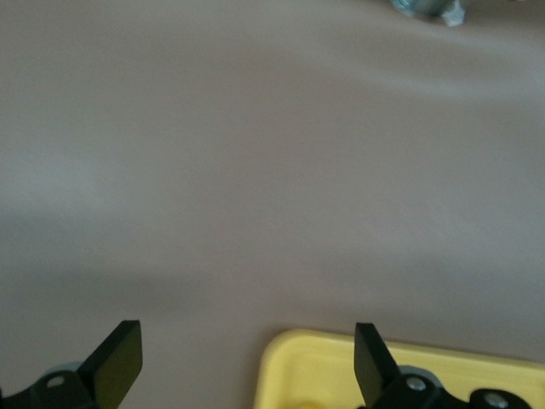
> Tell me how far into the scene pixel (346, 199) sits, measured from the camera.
37.4 cm
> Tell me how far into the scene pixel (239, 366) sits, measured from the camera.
35.5 cm
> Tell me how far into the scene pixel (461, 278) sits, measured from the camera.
37.4 cm
